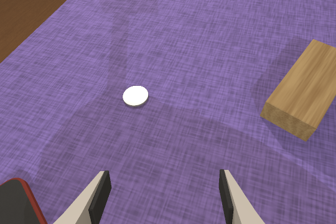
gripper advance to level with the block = 9 centimeters.
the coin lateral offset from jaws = Left 3 centimeters.
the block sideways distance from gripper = Right 12 centimeters.
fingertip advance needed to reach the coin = 11 centimeters.
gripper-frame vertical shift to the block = Up 2 centimeters.
